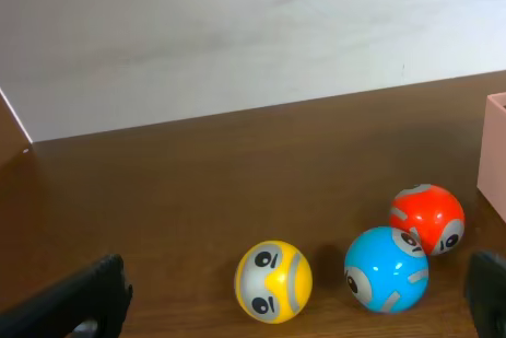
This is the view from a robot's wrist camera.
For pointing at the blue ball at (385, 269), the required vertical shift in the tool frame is down.
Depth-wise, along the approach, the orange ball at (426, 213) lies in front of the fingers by 151 mm.
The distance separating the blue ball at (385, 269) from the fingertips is 156 mm.
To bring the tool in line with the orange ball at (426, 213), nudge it right.
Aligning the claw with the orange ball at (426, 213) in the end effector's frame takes 97 mm to the right and 95 mm down.
